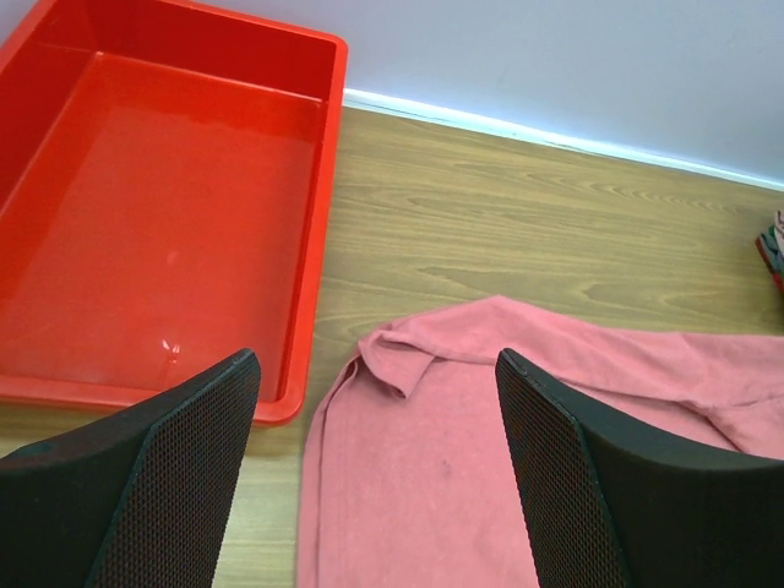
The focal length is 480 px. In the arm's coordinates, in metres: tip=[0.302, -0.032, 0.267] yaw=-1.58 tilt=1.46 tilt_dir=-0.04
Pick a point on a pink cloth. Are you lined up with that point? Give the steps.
Pink cloth: at (409, 502)
Going straight down, the gripper lands at: (306, 506)
Gap right in the image: about 0.079 m
Gap up in the image: about 0.006 m
Image right, in the arm's axes = (cos(yaw), sin(yaw)) = (cos(-1.58), sin(-1.58)) = (-0.009, -1.000)
Image up, in the arm's axes = (-sin(yaw), cos(yaw)) = (1.000, -0.009)
Move = gap right * image right + gap up * image up = 0.079 * (-0.009, -1.000) + 0.006 * (1.000, -0.009) = (0.005, -0.079) m
New position = tip + move = (0.302, -0.032) + (0.005, -0.079) = (0.307, -0.111) m
Length of the move = sqrt(0.005^2 + (-0.079)^2) = 0.079 m
Lined up (within 0.02 m)? 0.079 >= 0.02, so no
